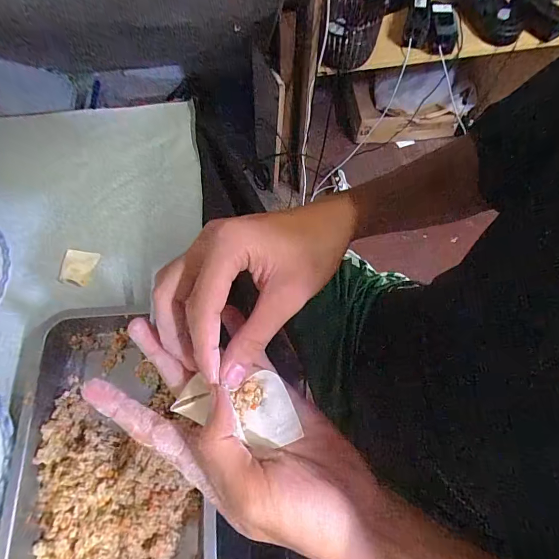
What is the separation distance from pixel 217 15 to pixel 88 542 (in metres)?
1.021

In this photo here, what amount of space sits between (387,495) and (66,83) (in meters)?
1.805

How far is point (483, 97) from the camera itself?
110.5 cm

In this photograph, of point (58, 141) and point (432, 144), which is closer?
point (58, 141)

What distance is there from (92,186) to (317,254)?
0.474 meters

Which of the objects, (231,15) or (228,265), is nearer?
(228,265)

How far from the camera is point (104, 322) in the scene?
1.523 ft

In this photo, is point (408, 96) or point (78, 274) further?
point (408, 96)

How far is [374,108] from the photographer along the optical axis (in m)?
1.473

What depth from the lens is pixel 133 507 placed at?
1.199ft

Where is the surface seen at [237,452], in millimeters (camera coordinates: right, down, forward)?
(-22, 91, 194)

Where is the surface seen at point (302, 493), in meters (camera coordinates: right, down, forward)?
(0.012, 0.108, 0.184)

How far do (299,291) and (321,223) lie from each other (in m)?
0.052

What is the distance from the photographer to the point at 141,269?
1.674ft

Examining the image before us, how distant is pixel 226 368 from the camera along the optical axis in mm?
219

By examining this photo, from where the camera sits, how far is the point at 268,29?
0.870 m

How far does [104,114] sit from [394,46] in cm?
77.2

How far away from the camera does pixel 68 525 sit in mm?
362

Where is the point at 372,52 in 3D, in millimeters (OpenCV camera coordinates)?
(240, -587, 948)

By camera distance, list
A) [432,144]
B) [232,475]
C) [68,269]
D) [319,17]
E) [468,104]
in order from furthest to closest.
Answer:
[432,144]
[468,104]
[319,17]
[68,269]
[232,475]

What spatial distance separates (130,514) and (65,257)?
0.332 metres

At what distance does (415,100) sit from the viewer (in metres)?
1.479

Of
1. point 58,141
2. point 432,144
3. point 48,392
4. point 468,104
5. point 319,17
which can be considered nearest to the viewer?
point 48,392
